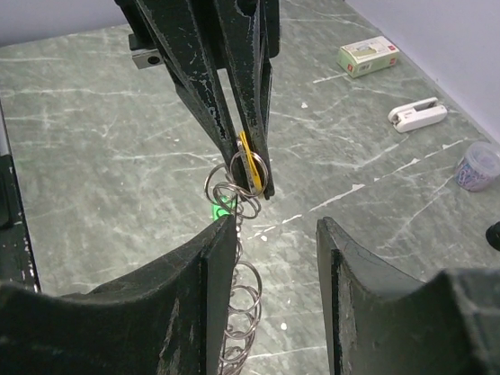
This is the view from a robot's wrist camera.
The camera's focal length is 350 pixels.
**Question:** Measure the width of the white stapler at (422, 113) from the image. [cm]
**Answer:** 4.4cm

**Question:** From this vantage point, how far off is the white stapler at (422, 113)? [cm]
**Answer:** 60.2cm

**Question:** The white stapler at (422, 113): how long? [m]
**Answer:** 0.101m

